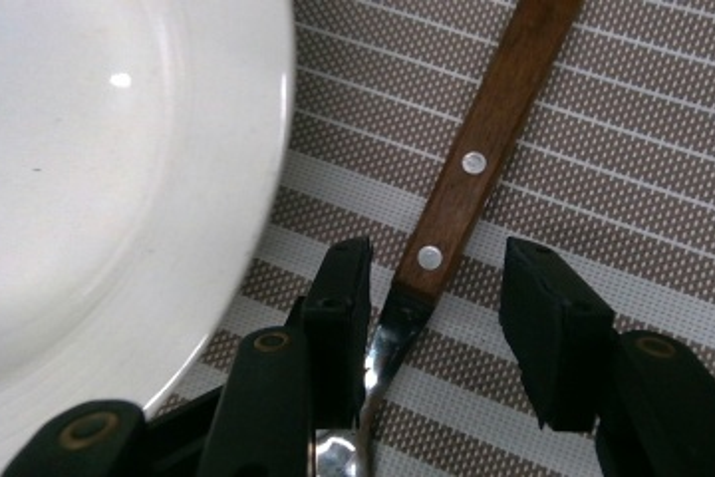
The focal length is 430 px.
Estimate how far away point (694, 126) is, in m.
0.118
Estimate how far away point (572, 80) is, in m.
0.123
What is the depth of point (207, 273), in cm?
9.4
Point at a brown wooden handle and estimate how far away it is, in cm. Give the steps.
Position in the image: (519, 58)
Edge pixels: (459, 131), (508, 154)
Apparent span = √((508 − 459)² + (154 − 131)²) = 54 px
Actual span ≈ 1.2 cm
Depth = focal length × actual span ÷ apparent span = 430 × 1.2 ÷ 54 = 9.6 cm
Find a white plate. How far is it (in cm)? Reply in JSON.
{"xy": [134, 92], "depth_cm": 12.7}
